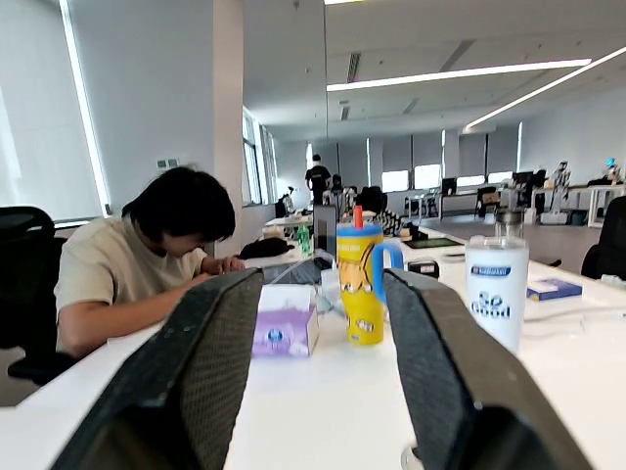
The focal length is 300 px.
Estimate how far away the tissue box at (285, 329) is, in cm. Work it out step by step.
True span ≈ 7.8 cm
Endpoints: (285, 309), (285, 355)
Span in pixels = 355 − 309 = 46 px
Depth = focal length × true span ÷ span in pixels = 300 × 7.8 ÷ 46 = 50.9 cm
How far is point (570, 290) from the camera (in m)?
0.632
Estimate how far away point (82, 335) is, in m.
0.613
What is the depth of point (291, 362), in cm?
49.3
